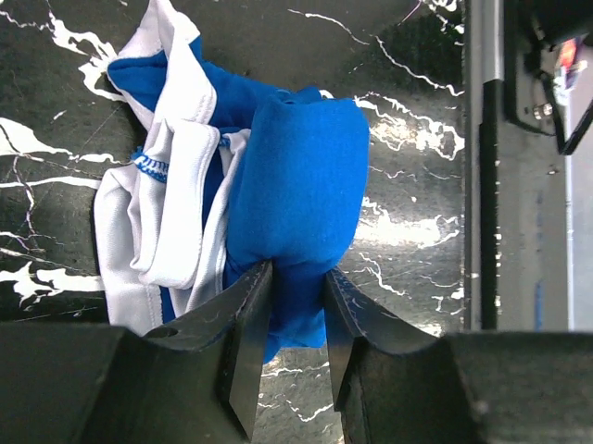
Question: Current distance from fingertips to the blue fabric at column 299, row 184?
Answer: 4.5 centimetres

